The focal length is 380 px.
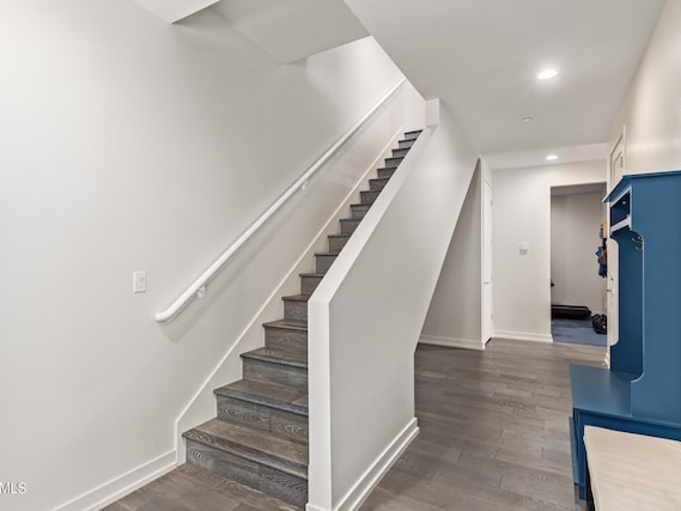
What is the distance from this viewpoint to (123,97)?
195 cm

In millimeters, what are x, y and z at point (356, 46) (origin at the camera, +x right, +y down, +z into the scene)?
(168, -2316, 4260)

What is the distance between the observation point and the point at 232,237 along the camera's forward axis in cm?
260

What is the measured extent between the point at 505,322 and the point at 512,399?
2.73 metres

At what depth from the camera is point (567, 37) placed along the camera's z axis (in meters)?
2.29

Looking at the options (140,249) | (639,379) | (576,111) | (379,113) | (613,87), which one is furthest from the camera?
(379,113)

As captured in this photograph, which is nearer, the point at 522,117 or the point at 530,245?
the point at 522,117

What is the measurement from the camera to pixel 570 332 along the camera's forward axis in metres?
6.46

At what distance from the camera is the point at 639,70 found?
2.60 m

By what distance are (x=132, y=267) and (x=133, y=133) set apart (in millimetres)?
709

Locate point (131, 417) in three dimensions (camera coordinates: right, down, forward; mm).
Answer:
(-1105, 851, 1983)

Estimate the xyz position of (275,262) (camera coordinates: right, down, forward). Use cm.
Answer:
(-51, 6, 300)

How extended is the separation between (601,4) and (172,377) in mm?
3040

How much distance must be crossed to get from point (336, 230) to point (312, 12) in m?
1.84

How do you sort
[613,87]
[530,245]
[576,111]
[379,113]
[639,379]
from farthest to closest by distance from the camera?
1. [530,245]
2. [379,113]
3. [576,111]
4. [613,87]
5. [639,379]

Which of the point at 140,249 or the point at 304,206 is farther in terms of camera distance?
the point at 304,206

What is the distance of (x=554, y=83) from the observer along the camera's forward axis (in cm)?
291

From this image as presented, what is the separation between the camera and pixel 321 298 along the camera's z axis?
1730 mm

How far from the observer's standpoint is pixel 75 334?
175cm

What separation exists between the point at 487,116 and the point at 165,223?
2992mm

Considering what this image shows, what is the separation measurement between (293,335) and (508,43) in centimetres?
229

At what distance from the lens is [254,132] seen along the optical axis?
2824 millimetres

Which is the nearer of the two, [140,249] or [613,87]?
[140,249]
